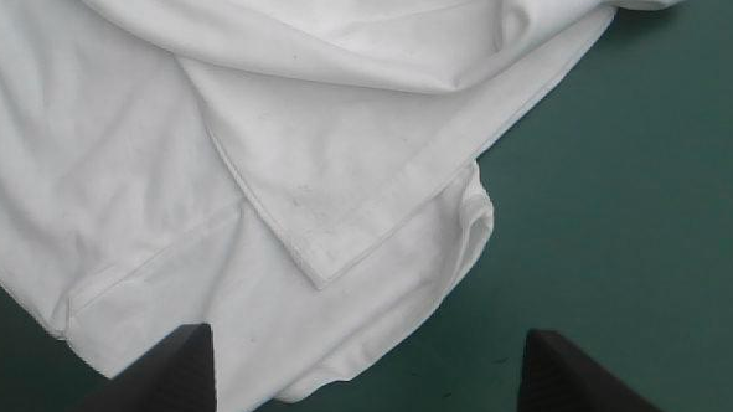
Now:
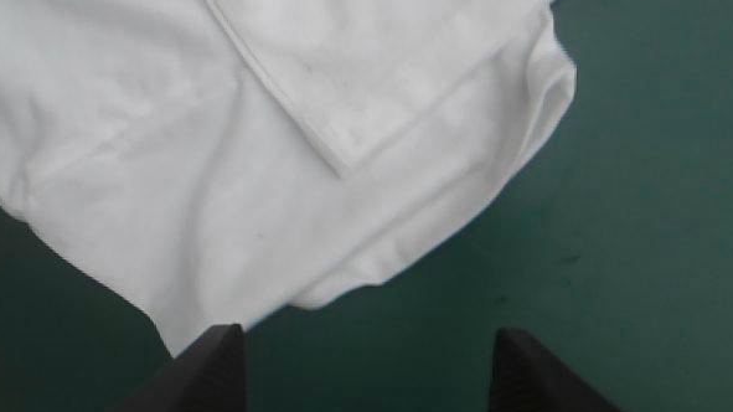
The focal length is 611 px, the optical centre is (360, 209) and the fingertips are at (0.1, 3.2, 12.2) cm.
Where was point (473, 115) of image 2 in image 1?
[422, 241]
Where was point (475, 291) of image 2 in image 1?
[426, 386]
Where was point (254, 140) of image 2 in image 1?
[251, 261]
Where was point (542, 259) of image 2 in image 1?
[479, 360]
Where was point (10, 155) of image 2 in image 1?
[55, 285]
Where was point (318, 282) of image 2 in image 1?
[298, 378]
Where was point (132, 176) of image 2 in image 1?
[154, 296]
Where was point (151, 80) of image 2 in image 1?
[173, 216]
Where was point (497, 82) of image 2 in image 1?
[440, 216]
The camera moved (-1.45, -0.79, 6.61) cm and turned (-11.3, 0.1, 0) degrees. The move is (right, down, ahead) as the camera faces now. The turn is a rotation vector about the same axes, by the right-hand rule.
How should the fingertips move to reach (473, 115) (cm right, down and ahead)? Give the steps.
In image 1: (422, 241)
Lens distortion: small
Without the rotation = (422, 241) rotated by (11.3, -0.1, 0) degrees = (421, 120)
Shift in x = 421 − 473 = -52 px
Pixels from centre = 421 − 360 = 61 px
Depth = (focal length × move right − pixels from centre × move ahead) / shift = (611 × (-1.45) − 61 × 6.61) / (-52) = (-885.95 − 403.21) / (-52) = -1289.16 / (-52) = 24.8 cm
Right of the camera = (x − centre x) × depth / focal length = (473 − 360) × 24.8 / 611 = 4.6 cm
Down from the camera = (y − centre y) × depth / focal length = (115 − 209) × 24.8 / 611 = -3.8 cm
Offset = (right, down, depth) − fingertips = (4.6, -3.8, 24.8) − (0.1, 3.2, 12.2) = (4.5, -7.0, 12.6) cm
Between the fingers? no
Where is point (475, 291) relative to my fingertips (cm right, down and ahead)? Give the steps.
In image 1: (426, 386)
Lens distortion: small
Without the rotation = (426, 386) rotated by (11.3, -0.1, 0) degrees = (423, 261)
Shift in x = 423 − 475 = -52 px
Pixels from centre = 423 − 360 = 63 px
Depth = (focal length × move right − pixels from centre × move ahead) / shift = (611 × (-1.45) − 63 × 6.61) / (-52) = (-885.95 − 416.43) / (-52) = -1302.38 / (-52) = 25.0 cm
Right of the camera = (x − centre x) × depth / focal length = (475 − 360) × 25.0 / 611 = 4.7 cm
Down from the camera = (y − centre y) × depth / focal length = (291 − 209) × 25.0 / 611 = 3.4 cm
Offset = (right, down, depth) − fingertips = (4.7, 3.4, 25.0) − (0.1, 3.2, 12.2) = (4.6, 0.2, 12.8) cm
Between the fingers? no
